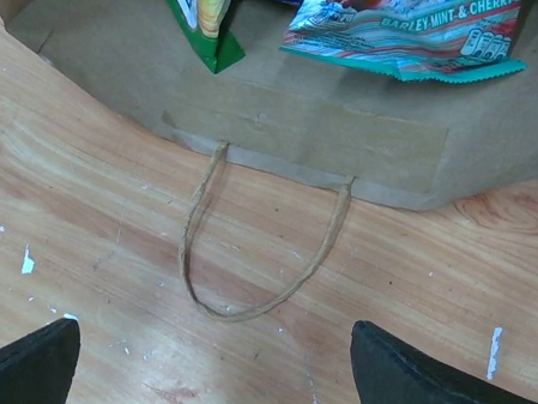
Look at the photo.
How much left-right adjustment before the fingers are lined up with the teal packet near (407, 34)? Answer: Right: 8.6 cm.
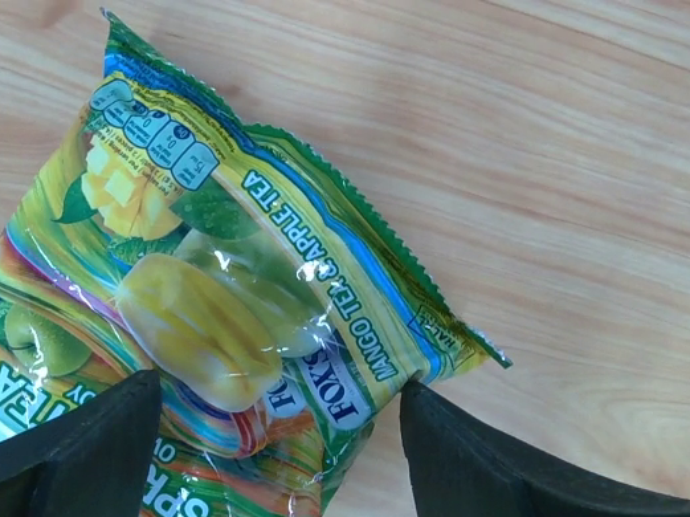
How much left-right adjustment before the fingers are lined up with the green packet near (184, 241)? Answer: Left: 2.3 cm.
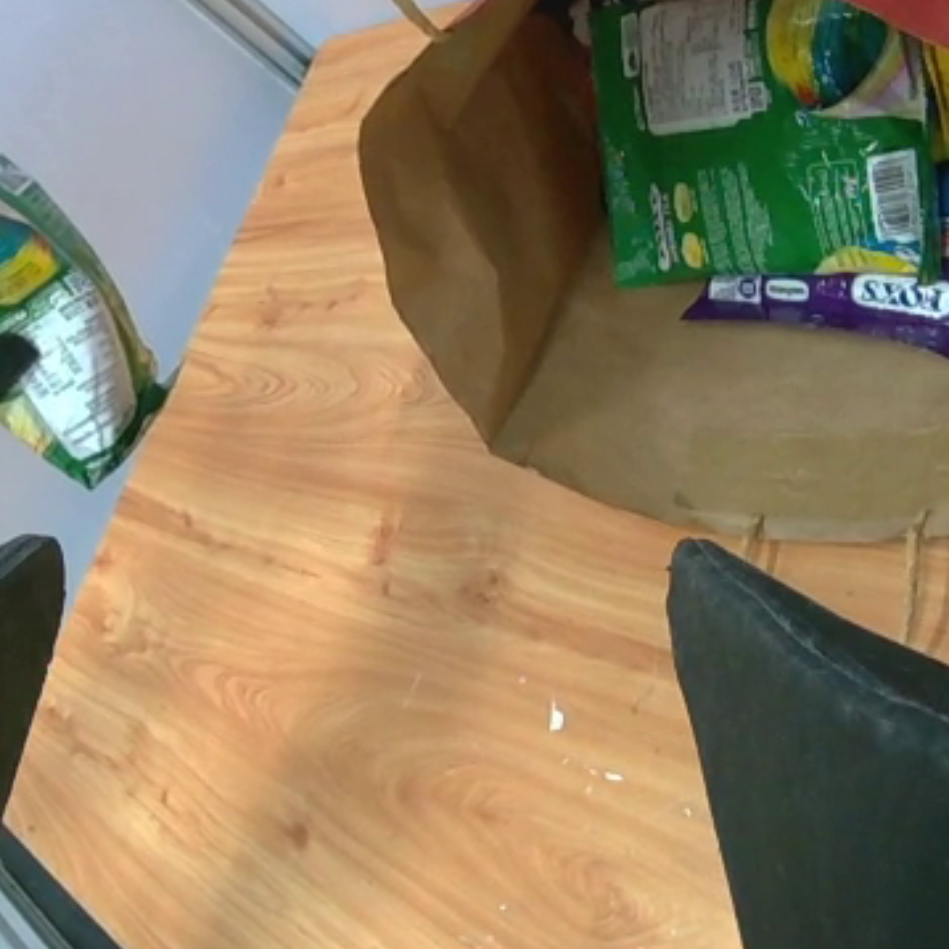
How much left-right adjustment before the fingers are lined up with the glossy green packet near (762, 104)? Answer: Right: 15.7 cm.
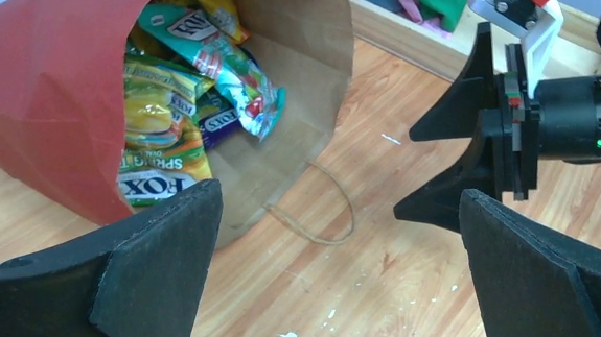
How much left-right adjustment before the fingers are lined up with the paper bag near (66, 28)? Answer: Left: 17.2 cm.
